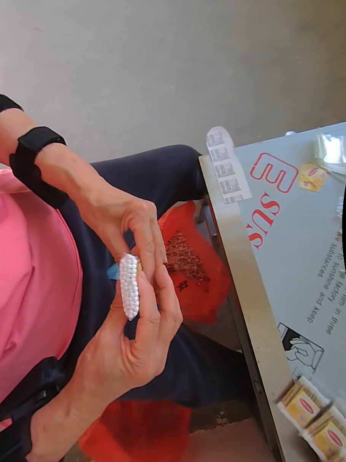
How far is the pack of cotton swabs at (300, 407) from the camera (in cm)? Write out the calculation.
Edge pixels: (316, 387), (286, 417)
Real span ≈ 7.4 cm
Span in the image = √((316 - 286)² + (417 - 387)²) = 42 px
Focal length ≈ 220 px
Depth = focal length · real span / span in the image = 220 · 7.4 / 42 = 38.8 cm
